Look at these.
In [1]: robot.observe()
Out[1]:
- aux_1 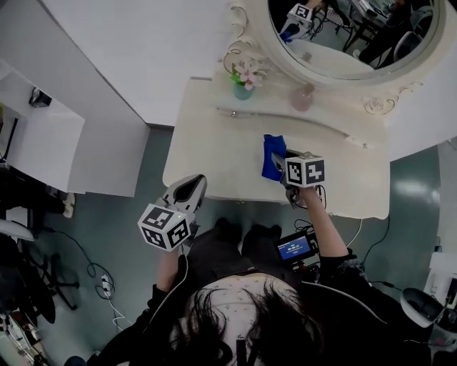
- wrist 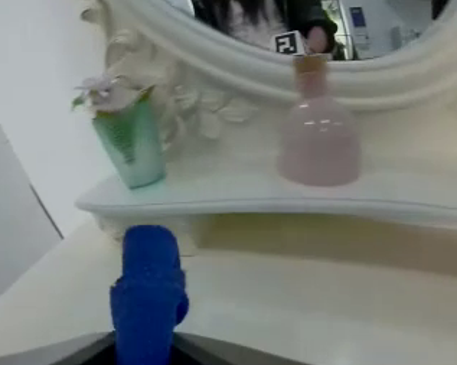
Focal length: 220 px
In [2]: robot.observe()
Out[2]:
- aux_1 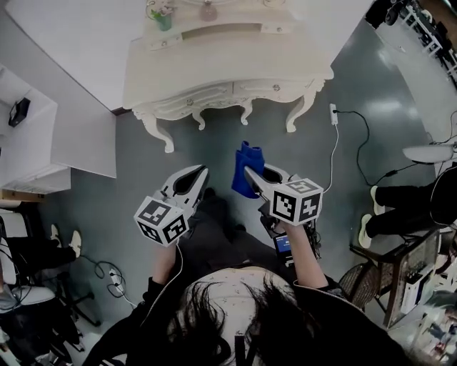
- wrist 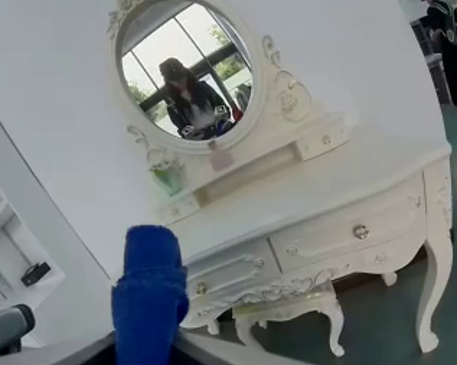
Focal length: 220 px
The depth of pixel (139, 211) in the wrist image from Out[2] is 38.3 inches.
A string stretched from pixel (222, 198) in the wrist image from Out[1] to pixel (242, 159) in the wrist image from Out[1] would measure 3.5 inches.
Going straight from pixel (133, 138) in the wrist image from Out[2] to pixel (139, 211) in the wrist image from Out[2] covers 13.9 inches.
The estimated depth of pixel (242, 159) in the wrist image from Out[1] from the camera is 11.0 inches.
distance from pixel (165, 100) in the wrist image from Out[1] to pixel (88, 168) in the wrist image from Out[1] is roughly 12.8 inches
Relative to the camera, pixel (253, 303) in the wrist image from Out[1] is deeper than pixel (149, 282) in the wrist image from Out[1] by 4.8 inches.
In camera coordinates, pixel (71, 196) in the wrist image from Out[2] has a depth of 37.3 inches.
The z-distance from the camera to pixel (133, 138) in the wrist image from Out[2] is 33.7 inches.
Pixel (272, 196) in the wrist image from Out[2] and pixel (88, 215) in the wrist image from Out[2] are 36.8 inches apart.
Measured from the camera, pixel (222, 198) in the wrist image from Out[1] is 8.0 inches away.
